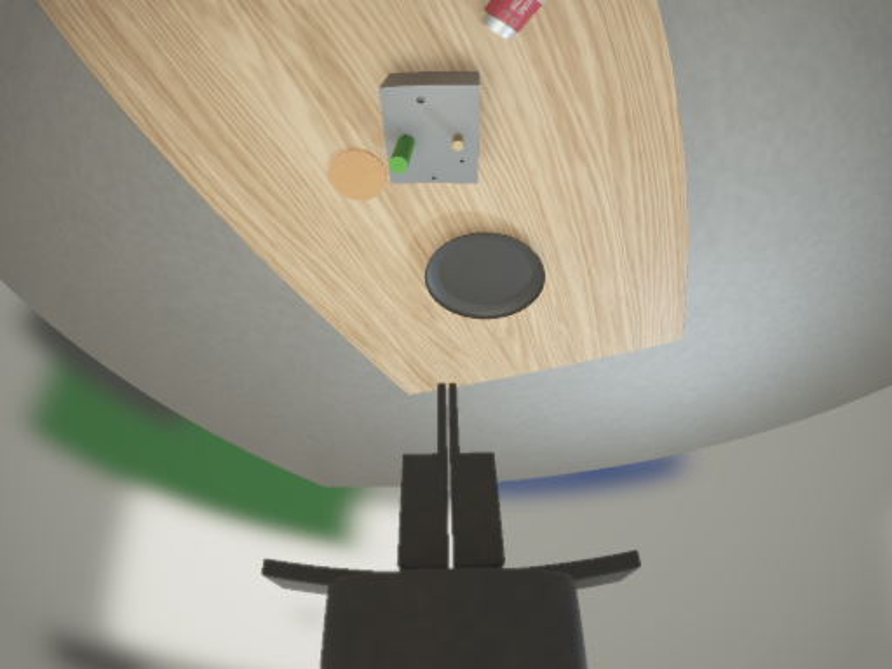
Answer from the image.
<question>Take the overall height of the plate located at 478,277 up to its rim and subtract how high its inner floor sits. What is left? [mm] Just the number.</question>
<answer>18</answer>
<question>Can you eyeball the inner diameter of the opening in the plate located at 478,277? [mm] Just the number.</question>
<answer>236</answer>
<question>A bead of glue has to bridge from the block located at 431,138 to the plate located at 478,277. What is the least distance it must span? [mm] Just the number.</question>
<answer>132</answer>
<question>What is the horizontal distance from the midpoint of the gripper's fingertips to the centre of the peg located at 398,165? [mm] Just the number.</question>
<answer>113</answer>
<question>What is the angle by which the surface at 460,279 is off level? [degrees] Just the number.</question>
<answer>0</answer>
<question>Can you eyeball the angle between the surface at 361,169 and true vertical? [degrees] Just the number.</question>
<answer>90</answer>
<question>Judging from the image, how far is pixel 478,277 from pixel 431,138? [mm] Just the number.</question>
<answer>345</answer>
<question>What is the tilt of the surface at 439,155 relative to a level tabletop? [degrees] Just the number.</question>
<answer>0</answer>
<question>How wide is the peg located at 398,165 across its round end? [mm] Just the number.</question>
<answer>24</answer>
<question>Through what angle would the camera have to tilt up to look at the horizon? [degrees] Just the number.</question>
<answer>36</answer>
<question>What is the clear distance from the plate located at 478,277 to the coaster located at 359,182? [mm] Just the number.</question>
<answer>148</answer>
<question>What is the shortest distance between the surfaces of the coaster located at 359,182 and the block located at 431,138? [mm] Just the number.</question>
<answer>27</answer>
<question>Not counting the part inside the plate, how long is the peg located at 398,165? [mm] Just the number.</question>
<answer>68</answer>
